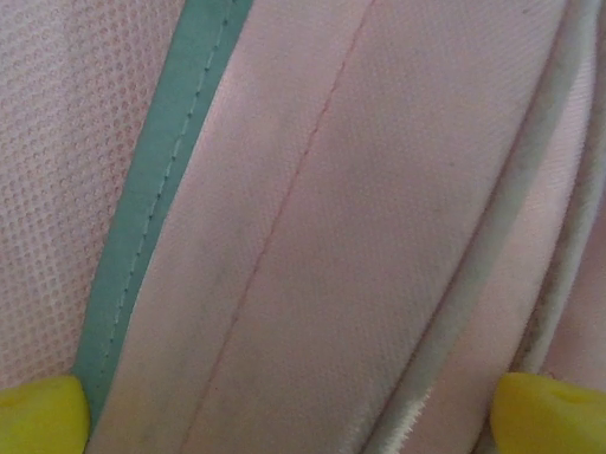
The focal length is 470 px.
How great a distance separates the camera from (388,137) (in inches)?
3.66

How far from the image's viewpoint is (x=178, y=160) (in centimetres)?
8.9

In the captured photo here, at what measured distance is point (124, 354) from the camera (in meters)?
0.094

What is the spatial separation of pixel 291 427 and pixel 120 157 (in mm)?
66

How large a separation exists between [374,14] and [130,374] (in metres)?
0.087

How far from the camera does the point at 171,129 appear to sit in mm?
87

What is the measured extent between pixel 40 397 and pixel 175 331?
27 millimetres

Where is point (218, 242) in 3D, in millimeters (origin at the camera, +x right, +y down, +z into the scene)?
(-17, 3, 94)

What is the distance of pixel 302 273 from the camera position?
0.095m

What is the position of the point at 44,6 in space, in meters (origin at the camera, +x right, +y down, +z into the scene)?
(-0.049, -0.042, 0.084)

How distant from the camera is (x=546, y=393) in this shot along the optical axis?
0.082 meters

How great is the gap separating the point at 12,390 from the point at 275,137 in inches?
2.69

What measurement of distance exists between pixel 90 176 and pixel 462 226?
7.5cm

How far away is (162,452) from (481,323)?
0.238 ft

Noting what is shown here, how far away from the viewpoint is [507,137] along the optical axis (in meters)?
0.094

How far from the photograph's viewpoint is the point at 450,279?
9.7 centimetres

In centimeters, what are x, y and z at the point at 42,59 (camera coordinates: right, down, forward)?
(-5.0, -3.2, 8.6)

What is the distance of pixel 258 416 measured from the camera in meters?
0.096
